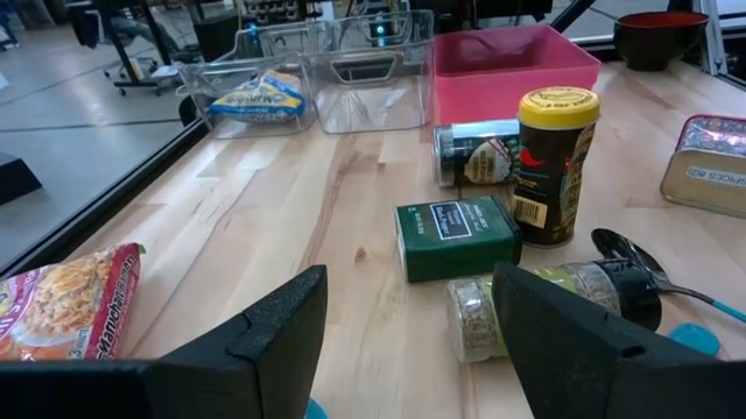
1. How far do you have to raise or lower the gripper, in its own frame, to point straight at the herb shaker at <610, 281>? Answer in a sentence.
The herb shaker at <610, 281> is 4.5cm down.
2. Approach-axis distance from fingertips to the herb shaker at <610, 281>, please. Tell me briefly.
Around 7.6cm forward.
3. Is the TCP nearer the green box at <459, 234> or the packet at <65, 302>? Answer in a sentence.
It would be the green box.
4. The herb shaker at <610, 281>: left or right of the hand? Tell me briefly.
Right.
